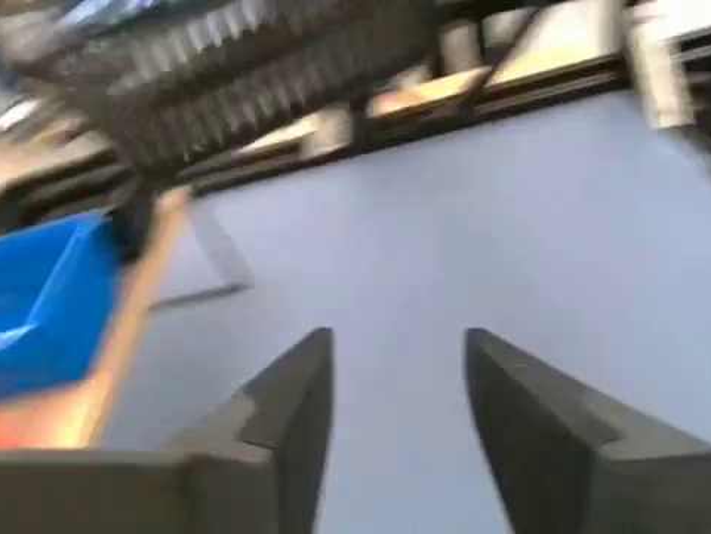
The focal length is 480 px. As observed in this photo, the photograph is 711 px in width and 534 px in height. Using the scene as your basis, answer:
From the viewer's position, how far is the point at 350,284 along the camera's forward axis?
53.2cm

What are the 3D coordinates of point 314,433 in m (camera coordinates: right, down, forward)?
(-0.007, 0.030, 0.085)

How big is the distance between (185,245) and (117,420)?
0.884 ft

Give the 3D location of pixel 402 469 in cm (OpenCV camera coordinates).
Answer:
(3.6, 15.8, 37.1)

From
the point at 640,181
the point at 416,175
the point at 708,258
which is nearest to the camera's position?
the point at 708,258

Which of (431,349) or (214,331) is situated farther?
(214,331)

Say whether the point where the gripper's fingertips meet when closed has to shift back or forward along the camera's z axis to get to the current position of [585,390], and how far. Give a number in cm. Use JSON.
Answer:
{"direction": "back", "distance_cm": 3.5}

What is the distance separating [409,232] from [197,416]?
30.5 cm

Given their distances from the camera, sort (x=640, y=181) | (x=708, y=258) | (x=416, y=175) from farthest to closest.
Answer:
1. (x=416, y=175)
2. (x=640, y=181)
3. (x=708, y=258)

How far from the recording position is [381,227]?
1.933ft

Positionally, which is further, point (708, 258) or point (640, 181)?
point (640, 181)

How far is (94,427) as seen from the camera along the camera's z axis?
299mm

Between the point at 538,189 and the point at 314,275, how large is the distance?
0.927 ft

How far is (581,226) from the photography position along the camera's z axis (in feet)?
1.66

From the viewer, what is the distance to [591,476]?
5.8cm

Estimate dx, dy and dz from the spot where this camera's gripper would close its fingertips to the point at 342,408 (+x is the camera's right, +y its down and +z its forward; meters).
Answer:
(-0.021, 0.105, 0.314)

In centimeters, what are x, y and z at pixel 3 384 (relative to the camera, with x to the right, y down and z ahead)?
(-21.9, 7.4, 29.4)

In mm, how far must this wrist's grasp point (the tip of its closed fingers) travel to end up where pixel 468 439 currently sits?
300

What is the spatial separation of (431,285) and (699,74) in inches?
20.81

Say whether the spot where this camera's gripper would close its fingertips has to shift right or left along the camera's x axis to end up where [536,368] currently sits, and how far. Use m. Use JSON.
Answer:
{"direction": "right", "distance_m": 0.022}

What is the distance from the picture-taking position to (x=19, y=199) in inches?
17.70

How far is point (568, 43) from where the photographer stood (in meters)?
0.78

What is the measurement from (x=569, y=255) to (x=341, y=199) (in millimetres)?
302

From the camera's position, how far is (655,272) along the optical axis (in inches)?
17.31

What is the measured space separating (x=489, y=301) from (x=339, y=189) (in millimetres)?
294

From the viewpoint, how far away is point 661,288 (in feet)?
1.40

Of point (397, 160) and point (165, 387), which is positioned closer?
point (165, 387)
